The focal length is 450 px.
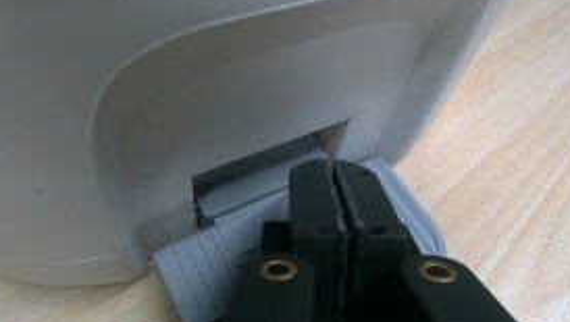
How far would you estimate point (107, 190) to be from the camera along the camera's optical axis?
7.4 cm

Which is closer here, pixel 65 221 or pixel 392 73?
pixel 65 221

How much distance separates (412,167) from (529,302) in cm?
5.0

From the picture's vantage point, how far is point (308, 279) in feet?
0.222

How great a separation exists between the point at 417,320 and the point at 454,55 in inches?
2.43

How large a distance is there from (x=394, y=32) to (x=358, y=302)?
0.170 feet

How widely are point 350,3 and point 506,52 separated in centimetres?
14.9

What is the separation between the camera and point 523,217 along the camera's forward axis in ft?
0.449

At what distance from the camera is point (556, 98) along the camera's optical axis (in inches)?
6.78

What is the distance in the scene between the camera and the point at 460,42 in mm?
96

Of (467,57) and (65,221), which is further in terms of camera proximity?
(467,57)

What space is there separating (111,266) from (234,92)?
0.160 ft

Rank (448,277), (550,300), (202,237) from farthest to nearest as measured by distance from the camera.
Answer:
(550,300) > (202,237) > (448,277)

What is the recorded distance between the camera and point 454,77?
0.111 metres

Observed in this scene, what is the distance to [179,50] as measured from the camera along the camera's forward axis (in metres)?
0.057

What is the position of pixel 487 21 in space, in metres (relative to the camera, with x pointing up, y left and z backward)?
(0.029, -0.042, -0.093)

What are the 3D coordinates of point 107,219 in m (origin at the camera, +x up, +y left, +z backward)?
(-0.010, 0.031, -0.080)

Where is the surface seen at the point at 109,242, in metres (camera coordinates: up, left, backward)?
(-0.016, 0.034, -0.087)

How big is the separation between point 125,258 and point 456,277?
6.6cm

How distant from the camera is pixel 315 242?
0.251 feet

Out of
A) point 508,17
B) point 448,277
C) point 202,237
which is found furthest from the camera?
point 508,17

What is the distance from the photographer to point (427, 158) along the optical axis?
147 millimetres

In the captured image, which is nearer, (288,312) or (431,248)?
(288,312)
